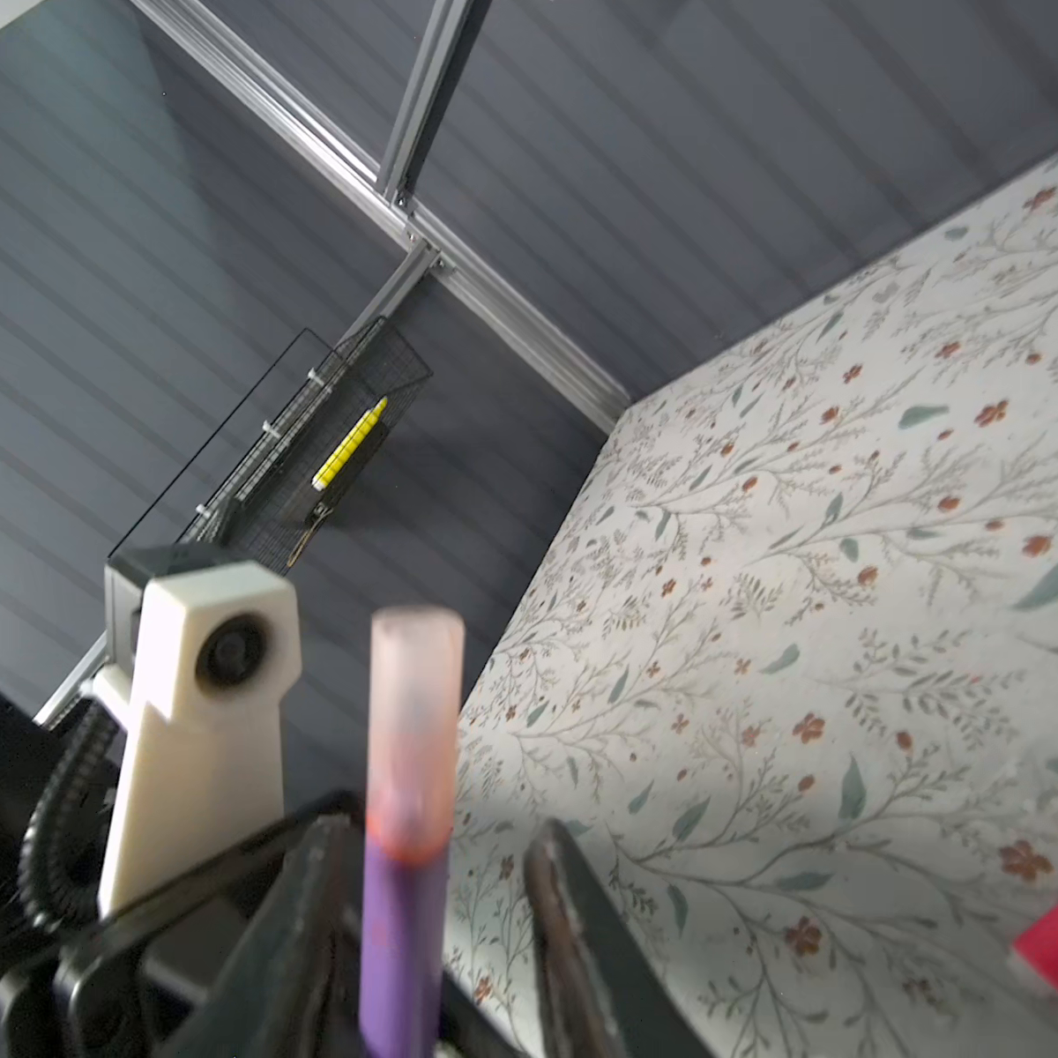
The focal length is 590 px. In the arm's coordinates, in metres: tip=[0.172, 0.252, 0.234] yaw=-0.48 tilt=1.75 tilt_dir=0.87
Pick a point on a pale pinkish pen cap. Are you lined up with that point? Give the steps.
Pale pinkish pen cap: pixel (414, 633)
Spot straight below the gripper: (433, 855)
Error right in the image ≈ 0.025 m, after correcting for the viewing angle (in raw pixels, the point is left of the landing spot)
Error up in the image ≈ 0.000 m
Image right, in the arm's axes = (cos(yaw), sin(yaw)) = (cos(-0.48), sin(-0.48)) = (0.887, -0.462)
Image up, in the arm's axes = (-sin(yaw), cos(yaw)) = (0.462, 0.887)
Move = error right * image right + error up * image up = 0.025 * (0.887, -0.462) + 0.000 * (0.462, 0.887) = (0.022, -0.012) m
New position = tip + move = (0.172, 0.252) + (0.022, -0.012) = (0.194, 0.240) m
Length of the move = sqrt(0.022^2 + (-0.012)^2) = 0.025 m
Lined up (within 0.02 m)? 0.025 >= 0.02, so no
